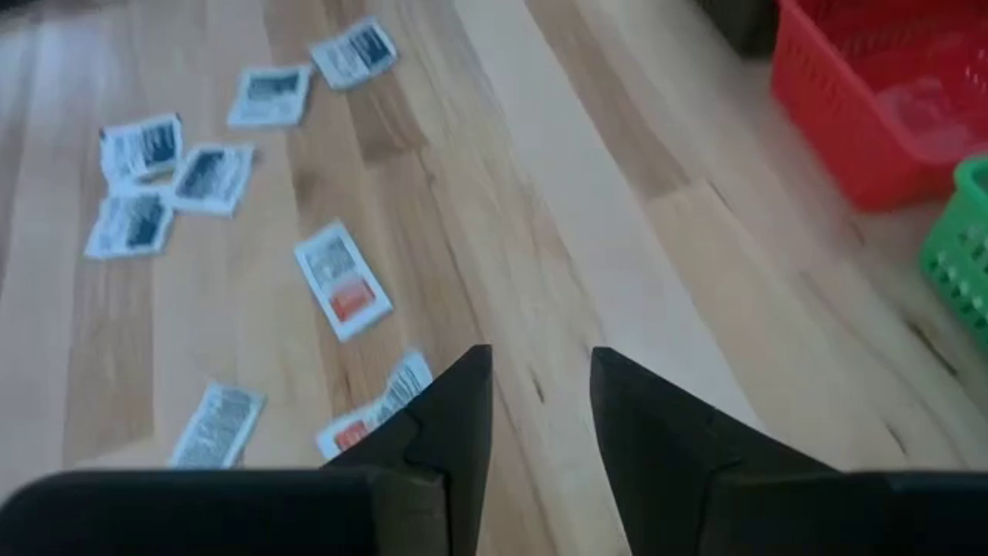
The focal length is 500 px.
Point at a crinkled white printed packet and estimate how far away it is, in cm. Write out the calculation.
Position in the image: (409, 380)
Edges: (324, 455), (425, 362)
Apparent span = √((425 − 324)² + (455 − 362)²) = 137 px
Actual span ≈ 6.0 cm
Depth = focal length × actual span / apparent span = 500 × 6.0 / 137 = 21.9 cm
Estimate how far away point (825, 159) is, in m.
0.247
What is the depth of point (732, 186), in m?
0.253
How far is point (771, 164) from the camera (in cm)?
25.6
